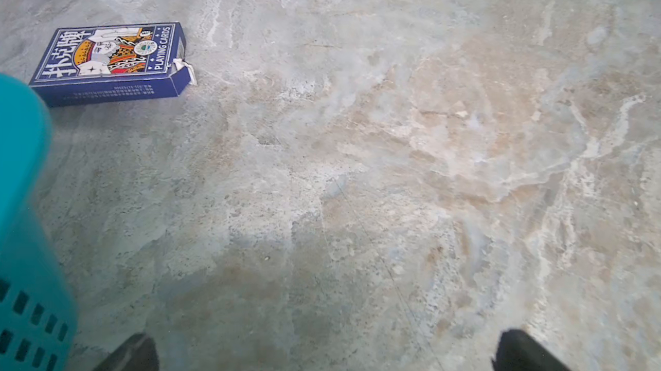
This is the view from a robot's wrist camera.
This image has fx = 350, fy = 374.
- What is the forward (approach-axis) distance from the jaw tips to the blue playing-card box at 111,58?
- 173mm
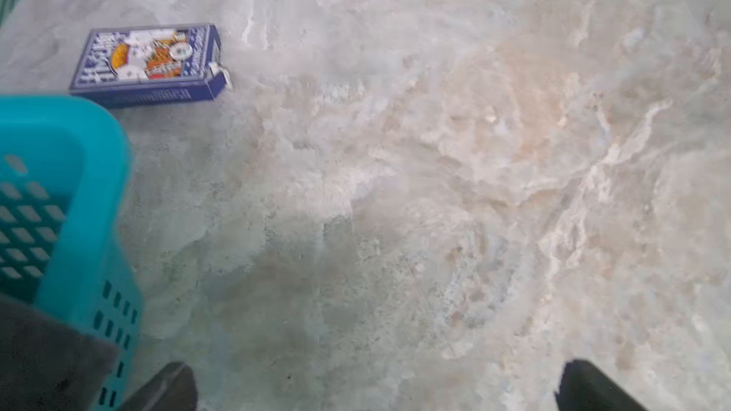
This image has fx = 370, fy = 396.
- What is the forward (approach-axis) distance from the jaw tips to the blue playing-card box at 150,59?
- 204mm
